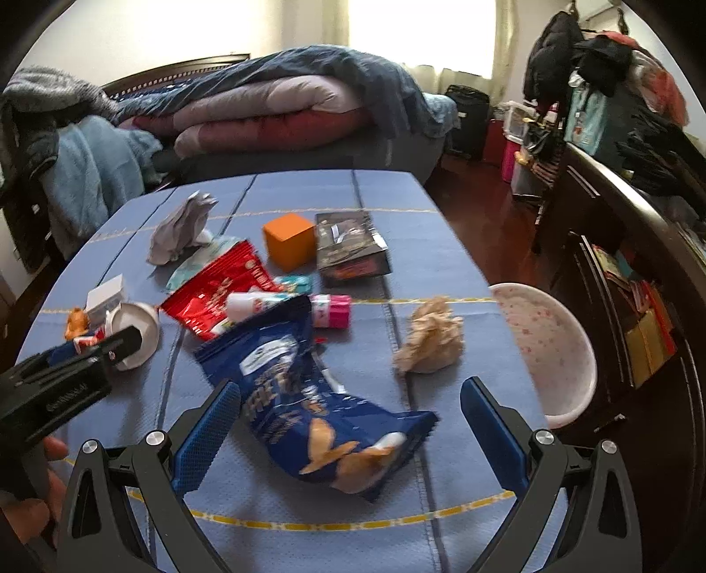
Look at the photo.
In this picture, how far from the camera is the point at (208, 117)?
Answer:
505mm.
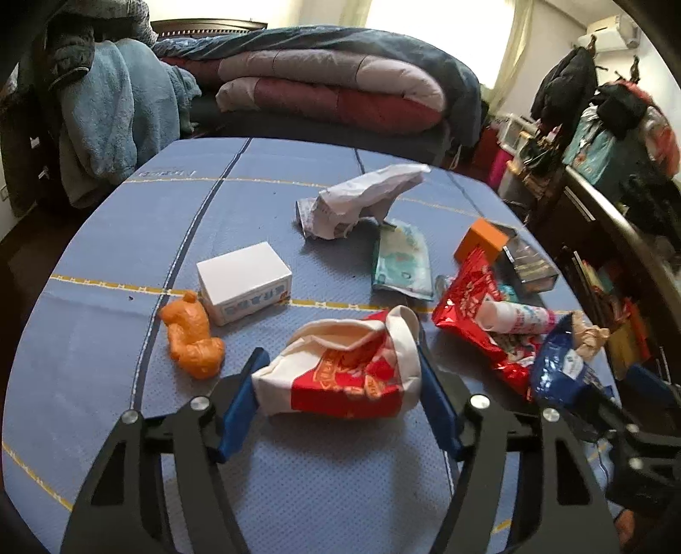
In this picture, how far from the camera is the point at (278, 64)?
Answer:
425mm.
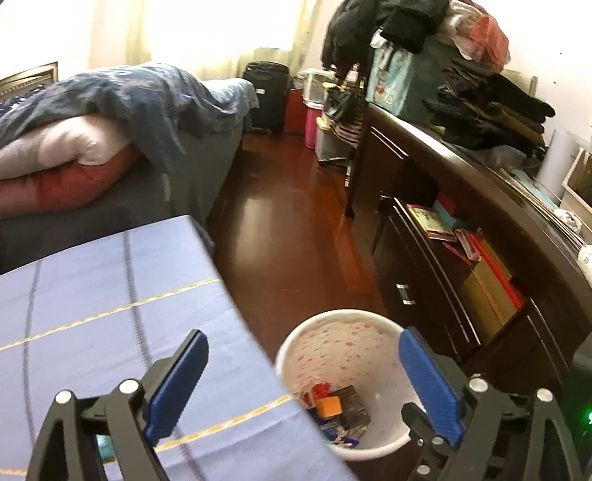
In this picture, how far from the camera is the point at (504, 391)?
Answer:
319mm.
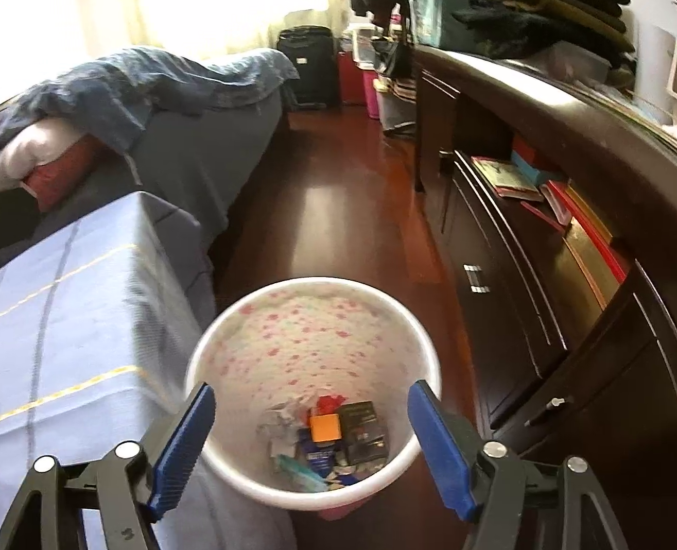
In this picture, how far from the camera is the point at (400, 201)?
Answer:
1274mm.
